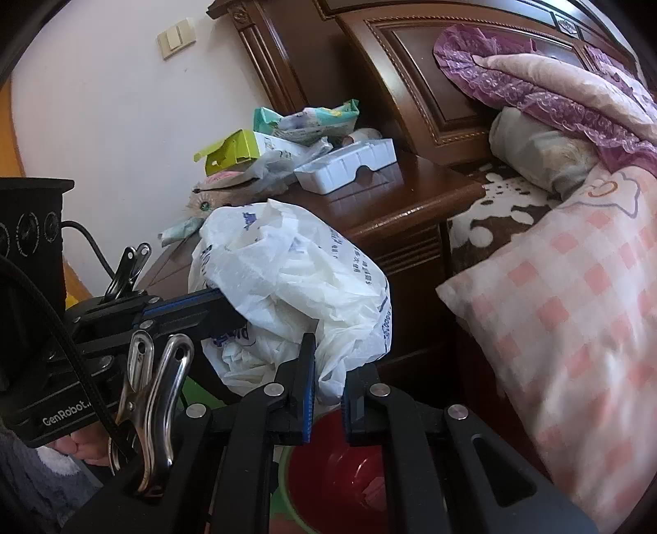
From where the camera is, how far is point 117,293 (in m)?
0.115

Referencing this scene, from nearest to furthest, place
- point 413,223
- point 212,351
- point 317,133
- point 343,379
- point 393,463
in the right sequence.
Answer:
point 393,463, point 343,379, point 212,351, point 413,223, point 317,133

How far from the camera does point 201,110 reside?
41.9 cm

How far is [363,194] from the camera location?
22.7 cm

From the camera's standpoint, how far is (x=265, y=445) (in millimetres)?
54

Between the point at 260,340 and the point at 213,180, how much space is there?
0.263m

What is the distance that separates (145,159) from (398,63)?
1.932ft

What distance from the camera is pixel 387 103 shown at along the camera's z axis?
0.314m

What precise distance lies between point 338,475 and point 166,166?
0.794m

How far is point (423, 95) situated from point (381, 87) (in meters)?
0.066

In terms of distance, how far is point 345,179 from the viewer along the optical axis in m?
0.269

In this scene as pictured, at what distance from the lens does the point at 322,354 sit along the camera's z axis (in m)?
0.095

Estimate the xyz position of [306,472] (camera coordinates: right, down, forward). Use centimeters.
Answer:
(-3.8, 33.6, 32.9)

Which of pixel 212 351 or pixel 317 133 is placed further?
pixel 317 133

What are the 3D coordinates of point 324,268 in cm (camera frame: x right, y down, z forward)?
(-0.2, -0.2, 10.8)

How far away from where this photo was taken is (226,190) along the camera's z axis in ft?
0.948

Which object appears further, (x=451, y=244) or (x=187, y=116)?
(x=187, y=116)
